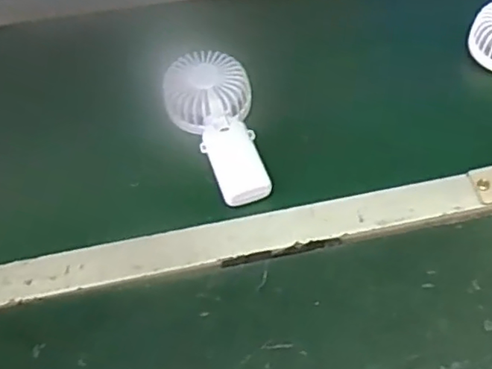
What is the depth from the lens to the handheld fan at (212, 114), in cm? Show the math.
Edge pixels: (198, 51), (231, 207)
Physical size across the line of sight: about 15.8 cm
Apparent size = sqrt((231 - 198)^2 + (207 - 51)^2) = 159 px
Focal length: about 590 px
Distance = focal length * physical size / apparent size = 590 * 15.8 / 159 = 58.6 cm
